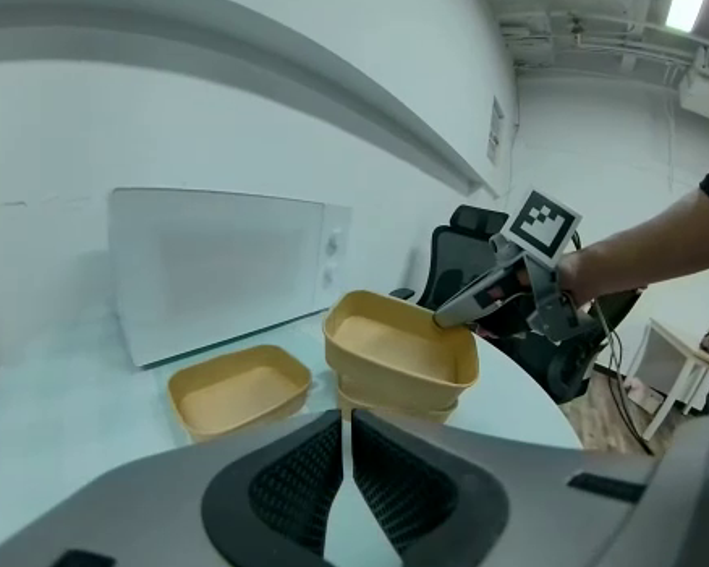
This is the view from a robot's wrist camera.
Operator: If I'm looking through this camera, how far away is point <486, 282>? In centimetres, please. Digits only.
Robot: 24.7
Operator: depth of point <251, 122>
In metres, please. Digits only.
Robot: 0.628
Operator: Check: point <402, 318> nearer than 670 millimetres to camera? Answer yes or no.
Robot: yes
